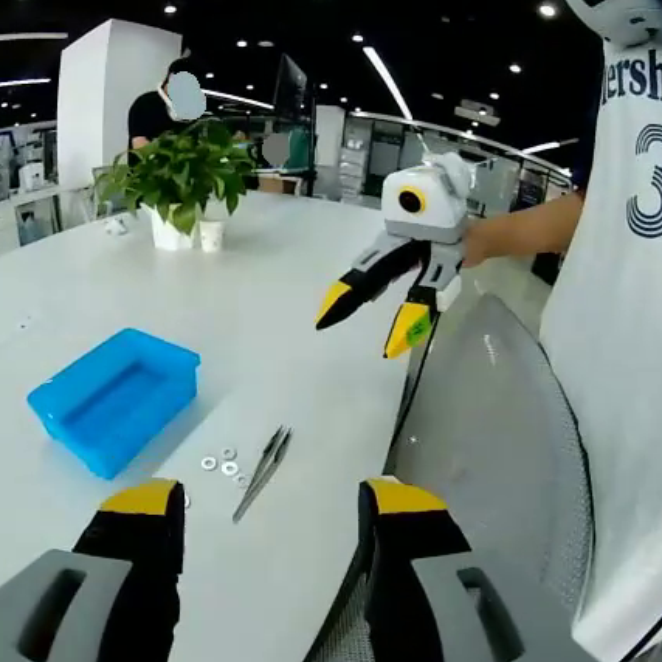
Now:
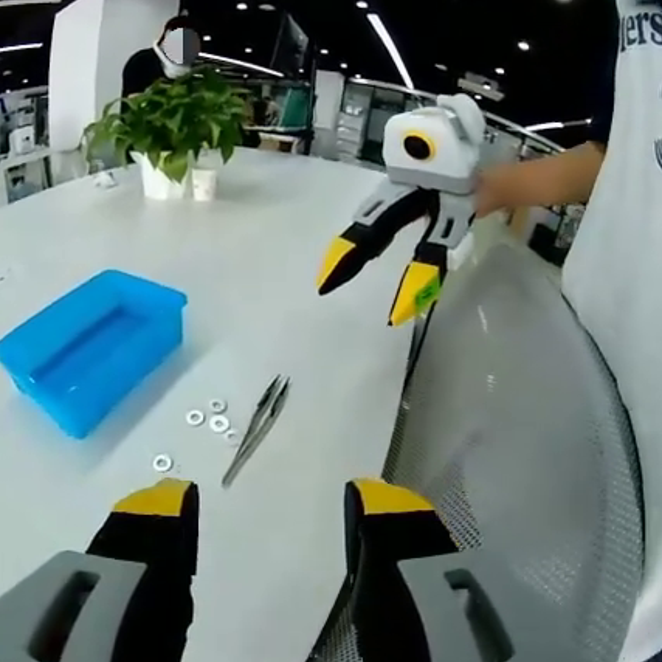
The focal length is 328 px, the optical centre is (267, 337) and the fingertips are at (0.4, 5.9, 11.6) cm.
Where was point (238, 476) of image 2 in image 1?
[246, 512]
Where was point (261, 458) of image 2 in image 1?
[266, 497]
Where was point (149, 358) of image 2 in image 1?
[167, 411]
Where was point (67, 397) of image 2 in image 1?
[95, 443]
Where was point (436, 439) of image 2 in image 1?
[425, 475]
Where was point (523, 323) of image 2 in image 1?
[504, 368]
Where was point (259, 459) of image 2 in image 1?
[265, 498]
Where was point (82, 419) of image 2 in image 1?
[110, 462]
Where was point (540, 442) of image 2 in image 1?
[514, 476]
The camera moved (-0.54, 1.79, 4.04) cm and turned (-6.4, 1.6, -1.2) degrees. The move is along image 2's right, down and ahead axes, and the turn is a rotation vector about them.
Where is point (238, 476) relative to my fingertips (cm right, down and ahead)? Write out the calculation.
Same point in image 1: (246, 512)
Lens distortion: too large to triangulate
Estimated depth ~ 22.4 cm
Right of the camera ~ -2.2 cm
Down from the camera ~ 10.2 cm
Offset = (right, down, depth) - fingertips = (-2.2, 10.2, 22.4) - (0.4, 5.9, 11.6) = (-2.6, 4.3, 10.8) cm
Would the fingertips close on that exact spot? no
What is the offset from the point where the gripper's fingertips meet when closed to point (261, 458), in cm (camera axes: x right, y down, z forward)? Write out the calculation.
Same point in image 1: (266, 497)
Lens distortion: too large to triangulate
Estimated depth ~ 23.8 cm
Right of the camera ~ -0.5 cm
Down from the camera ~ 9.2 cm
Offset = (right, down, depth) - fingertips = (-0.5, 9.2, 23.8) - (0.4, 5.9, 11.6) = (-0.9, 3.3, 12.2) cm
Would the fingertips close on that exact spot? no
